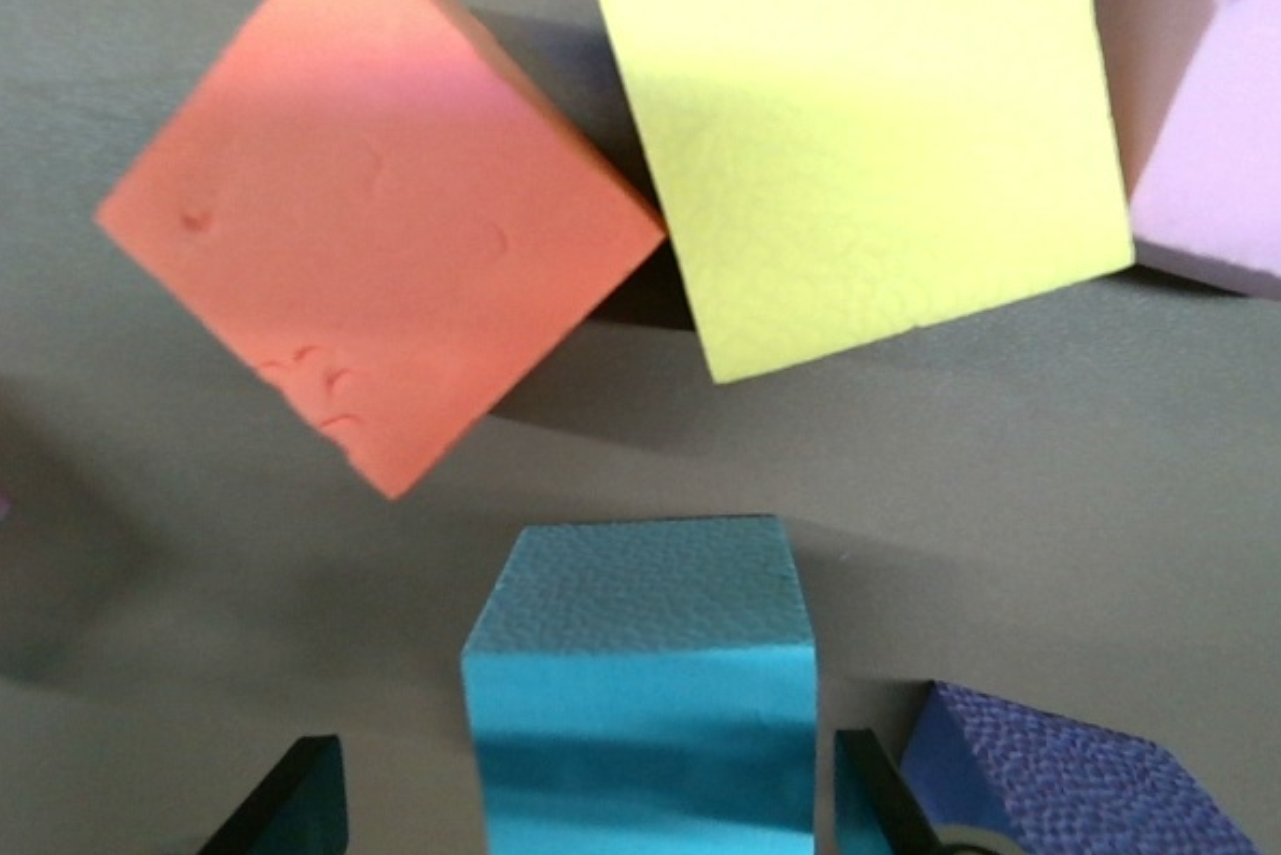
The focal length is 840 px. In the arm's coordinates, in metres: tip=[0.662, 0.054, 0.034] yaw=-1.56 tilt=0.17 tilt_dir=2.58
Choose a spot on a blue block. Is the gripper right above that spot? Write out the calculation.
Blue block: pixel (646, 748)
Spot straight below the gripper: (592, 743)
Error right in the picture ≈ 0.013 m
Error up in the picture ≈ 0.015 m
Picture right, in the arm's axes = (cos(yaw), sin(yaw)) = (cos(-1.56), sin(-1.56)) = (0.011, -1.000)
Picture up, in the arm's axes = (-sin(yaw), cos(yaw)) = (1.000, 0.011)
Move = error right · picture right + error up · picture up = 0.013 · (0.011, -1.000) + 0.015 · (1.000, 0.011) = (0.015, -0.013) m
Goal = tip + move = (0.662, 0.054) + (0.015, -0.013) = (0.677, 0.041) m
Distance to move = √(0.015² + (-0.013)²) = 0.01985 m
Lined up (within 0.02 m)? 0.01985 < 0.02, so yes
